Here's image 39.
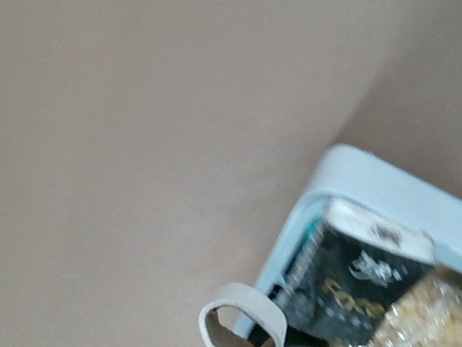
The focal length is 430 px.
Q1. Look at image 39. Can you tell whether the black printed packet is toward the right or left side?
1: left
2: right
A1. 2

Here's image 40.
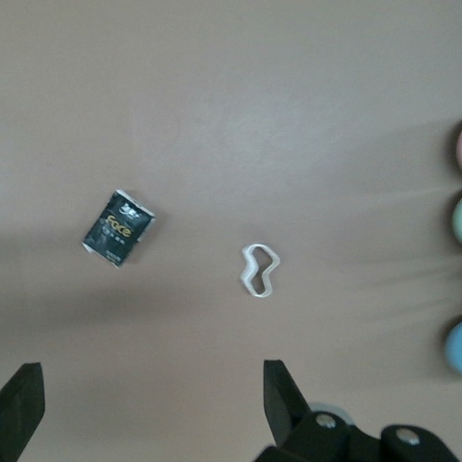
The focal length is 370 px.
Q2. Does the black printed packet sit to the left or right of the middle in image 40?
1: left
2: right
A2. 1

